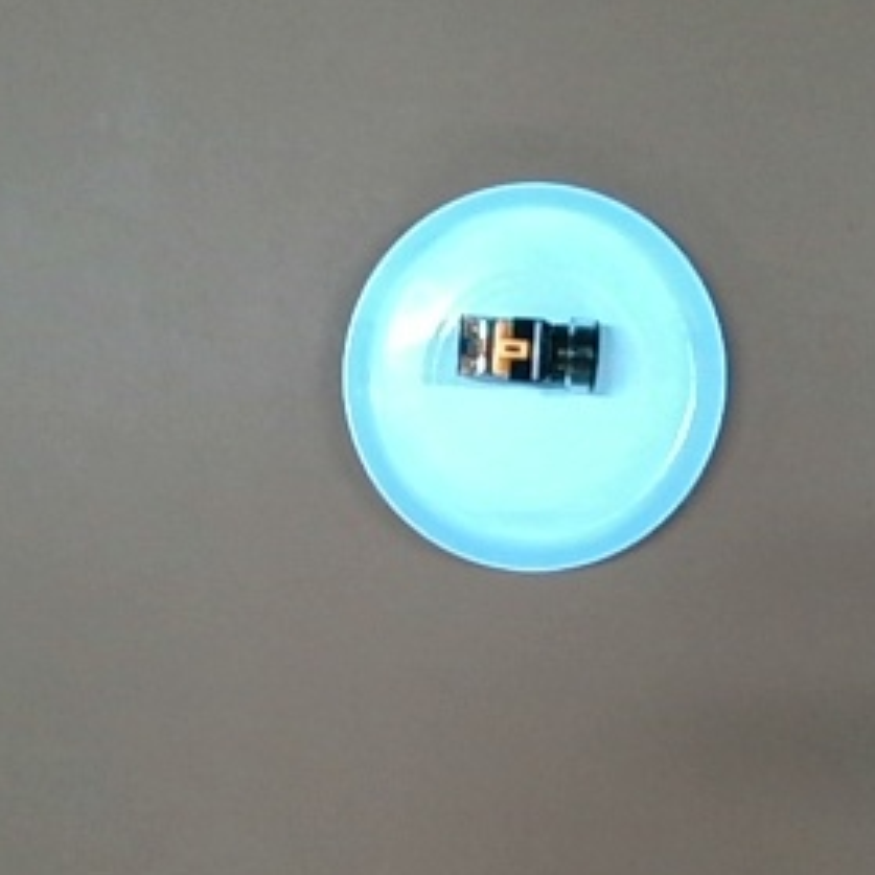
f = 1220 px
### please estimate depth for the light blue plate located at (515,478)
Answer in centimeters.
60.5 centimeters.

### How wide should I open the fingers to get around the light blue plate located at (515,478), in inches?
7.3 inches.

